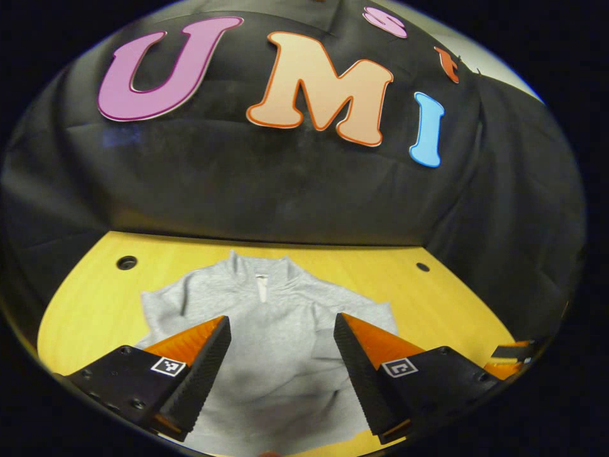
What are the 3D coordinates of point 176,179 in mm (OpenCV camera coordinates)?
(-266, -120, 355)

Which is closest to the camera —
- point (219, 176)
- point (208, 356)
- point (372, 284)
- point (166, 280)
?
point (208, 356)

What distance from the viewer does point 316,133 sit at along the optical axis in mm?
397

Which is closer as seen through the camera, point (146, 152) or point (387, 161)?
point (146, 152)

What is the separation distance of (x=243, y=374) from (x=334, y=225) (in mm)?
449

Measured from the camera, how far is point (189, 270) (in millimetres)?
363

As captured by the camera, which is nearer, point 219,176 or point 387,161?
point 219,176

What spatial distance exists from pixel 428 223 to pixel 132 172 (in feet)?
3.093

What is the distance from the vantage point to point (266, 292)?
35.8 cm

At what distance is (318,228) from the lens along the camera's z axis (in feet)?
1.753

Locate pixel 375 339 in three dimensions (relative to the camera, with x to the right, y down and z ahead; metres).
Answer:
(0.045, 0.075, 0.101)

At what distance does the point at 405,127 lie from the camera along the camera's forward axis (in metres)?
0.459

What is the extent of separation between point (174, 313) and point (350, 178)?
1.601ft

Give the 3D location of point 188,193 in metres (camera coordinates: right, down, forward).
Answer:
(-0.251, -0.089, 0.383)

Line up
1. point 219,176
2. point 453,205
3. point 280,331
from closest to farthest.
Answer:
1. point 280,331
2. point 219,176
3. point 453,205

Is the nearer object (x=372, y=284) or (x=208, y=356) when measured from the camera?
(x=208, y=356)

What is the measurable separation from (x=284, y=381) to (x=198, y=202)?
1.382ft

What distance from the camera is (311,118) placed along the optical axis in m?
0.373

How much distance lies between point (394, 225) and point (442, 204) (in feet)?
0.866

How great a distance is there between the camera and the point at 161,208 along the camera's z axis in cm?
38.1

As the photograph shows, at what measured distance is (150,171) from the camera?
0.320 m

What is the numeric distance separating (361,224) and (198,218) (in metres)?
0.439

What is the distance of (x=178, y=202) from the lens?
388 mm
